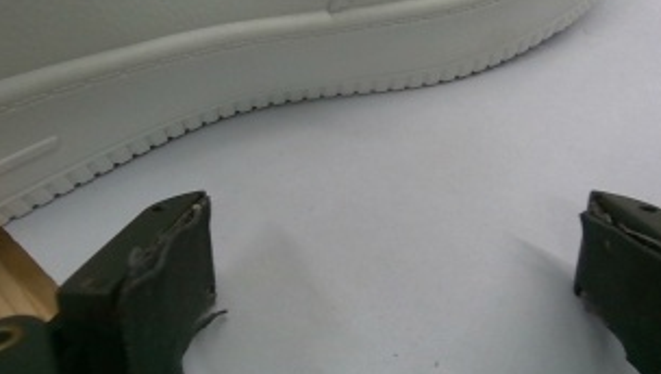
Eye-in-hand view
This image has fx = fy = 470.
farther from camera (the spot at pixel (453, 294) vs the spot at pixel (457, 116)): The spot at pixel (457, 116).
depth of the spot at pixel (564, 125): 0.132 metres.
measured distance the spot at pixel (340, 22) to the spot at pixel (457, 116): 0.044 metres.
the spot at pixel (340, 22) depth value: 0.118 metres.
